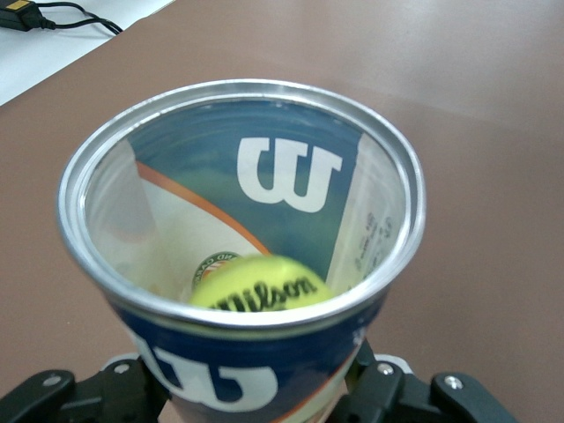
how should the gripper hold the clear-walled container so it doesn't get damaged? squeeze its sides gently and keep it upright, since the thin walls could dent and the contents could roll out.
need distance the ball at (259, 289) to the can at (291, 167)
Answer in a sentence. They're about 54mm apart.
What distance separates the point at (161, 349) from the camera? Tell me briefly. Close to 80mm.
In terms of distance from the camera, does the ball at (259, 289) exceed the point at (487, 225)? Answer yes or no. no
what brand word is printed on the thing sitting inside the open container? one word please wilson
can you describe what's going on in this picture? a clear open container with a metal rim and a blue, white and orange wilson label stands over a brown surface, with black gripper parts on either side of it. a yellow-green tennis ball is inside. in the top left corner there's a black cable on something white.
